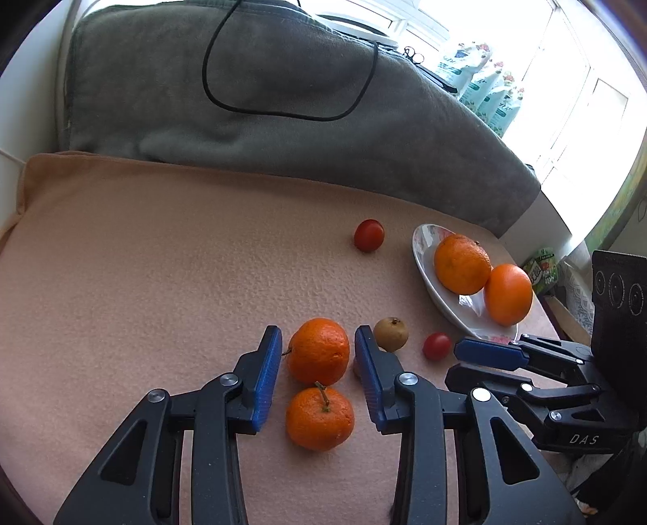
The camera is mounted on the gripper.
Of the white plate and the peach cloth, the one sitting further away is the white plate.
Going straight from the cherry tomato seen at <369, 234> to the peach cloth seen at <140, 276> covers 20 cm.
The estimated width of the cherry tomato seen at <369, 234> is 3 cm.
